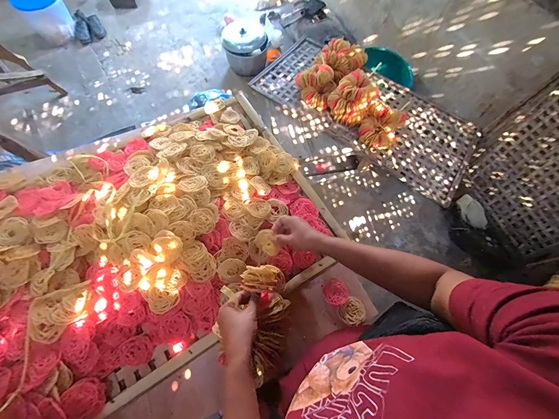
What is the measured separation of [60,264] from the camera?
0.586 metres

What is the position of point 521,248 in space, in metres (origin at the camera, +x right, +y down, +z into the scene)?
(1.235, 0.198, 1.340)

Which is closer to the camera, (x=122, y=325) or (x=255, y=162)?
(x=122, y=325)

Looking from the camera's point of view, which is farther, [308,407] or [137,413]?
[137,413]

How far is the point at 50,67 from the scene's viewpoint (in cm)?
203.7

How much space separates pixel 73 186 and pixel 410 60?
2.041 m

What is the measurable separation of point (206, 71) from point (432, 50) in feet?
5.123

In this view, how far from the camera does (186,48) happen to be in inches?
83.20

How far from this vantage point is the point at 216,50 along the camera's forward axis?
2136mm

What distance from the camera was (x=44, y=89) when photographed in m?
1.899

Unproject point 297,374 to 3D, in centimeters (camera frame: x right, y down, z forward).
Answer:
(3.2, 28.7, 45.8)

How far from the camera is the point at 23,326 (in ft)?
1.799

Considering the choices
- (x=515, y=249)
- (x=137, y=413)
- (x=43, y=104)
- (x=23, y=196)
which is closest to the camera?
(x=137, y=413)

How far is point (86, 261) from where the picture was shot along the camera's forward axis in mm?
615

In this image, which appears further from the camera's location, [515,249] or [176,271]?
[515,249]

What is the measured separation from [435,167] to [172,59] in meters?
2.025

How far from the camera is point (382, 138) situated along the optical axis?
132.2 cm

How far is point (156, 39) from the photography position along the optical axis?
7.104ft

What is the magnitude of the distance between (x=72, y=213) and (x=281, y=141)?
992mm

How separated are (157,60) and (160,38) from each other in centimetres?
28.3

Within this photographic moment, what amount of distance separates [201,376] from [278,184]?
0.491m

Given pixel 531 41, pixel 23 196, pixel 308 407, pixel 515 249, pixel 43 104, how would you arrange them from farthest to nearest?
pixel 43 104
pixel 515 249
pixel 531 41
pixel 23 196
pixel 308 407

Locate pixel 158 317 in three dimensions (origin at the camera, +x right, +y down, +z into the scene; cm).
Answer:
(-26.4, 23.8, 57.7)
